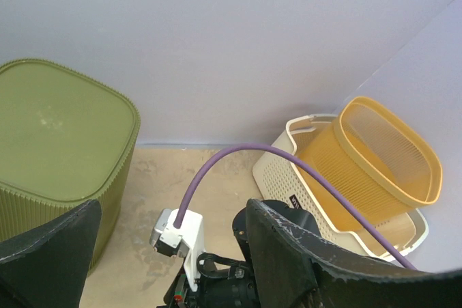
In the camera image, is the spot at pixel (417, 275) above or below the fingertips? below
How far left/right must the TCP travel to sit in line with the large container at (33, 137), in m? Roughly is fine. 0.17 left
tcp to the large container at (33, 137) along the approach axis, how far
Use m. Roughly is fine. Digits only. 0.16
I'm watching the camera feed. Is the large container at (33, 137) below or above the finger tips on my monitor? above
